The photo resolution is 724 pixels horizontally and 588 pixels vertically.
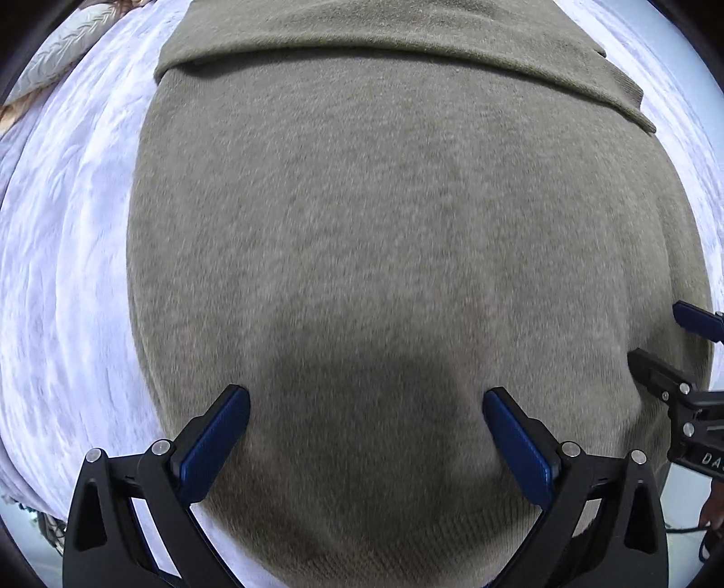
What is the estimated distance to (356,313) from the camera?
9.1 cm

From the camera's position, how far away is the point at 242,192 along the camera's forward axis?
0.093 meters

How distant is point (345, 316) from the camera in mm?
92

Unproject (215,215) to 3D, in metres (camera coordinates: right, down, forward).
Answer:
(-0.057, -0.036, 0.092)

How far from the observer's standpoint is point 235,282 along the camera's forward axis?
9.1 centimetres

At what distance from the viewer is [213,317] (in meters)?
0.091

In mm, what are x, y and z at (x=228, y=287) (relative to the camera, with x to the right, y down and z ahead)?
(-48, -7, 91)

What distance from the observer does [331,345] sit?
0.092 m

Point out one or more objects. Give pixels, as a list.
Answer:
- sweater (384, 253)
- white bedcover (68, 271)

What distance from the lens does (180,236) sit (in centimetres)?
9.1

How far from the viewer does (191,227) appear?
0.301ft
